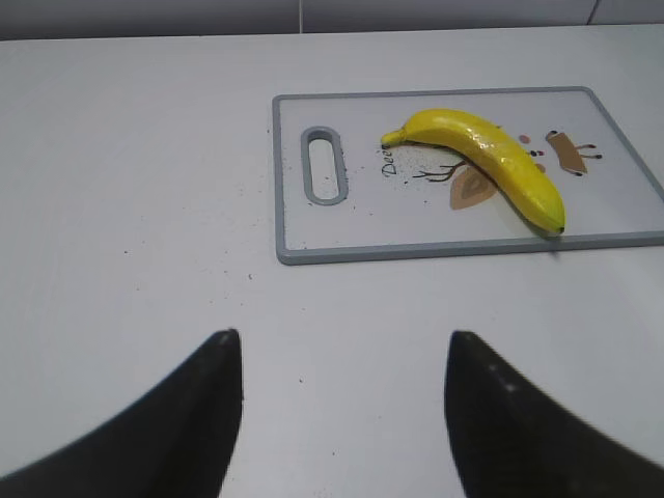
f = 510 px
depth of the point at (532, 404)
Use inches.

About 3.4 inches.

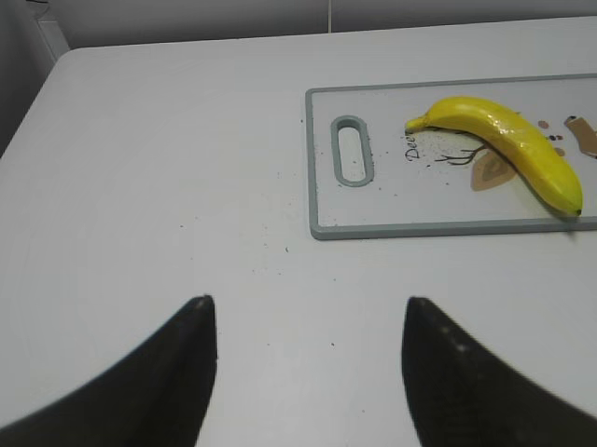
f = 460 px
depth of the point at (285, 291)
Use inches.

About 15.3 inches.

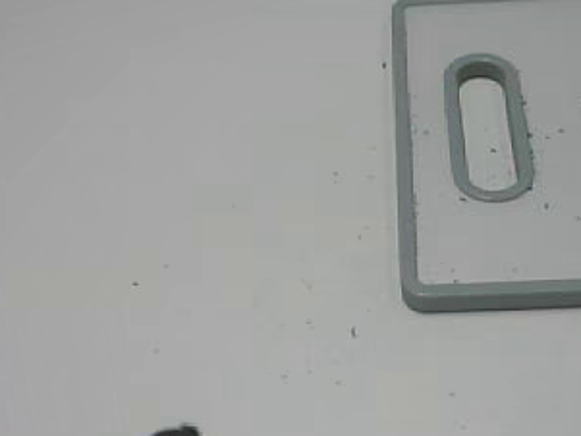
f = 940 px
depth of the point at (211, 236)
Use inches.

About 18.1 inches.

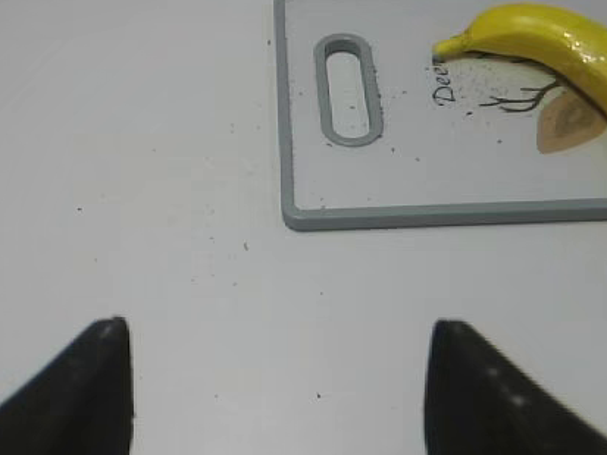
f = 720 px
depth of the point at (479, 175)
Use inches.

About 17.2 inches.

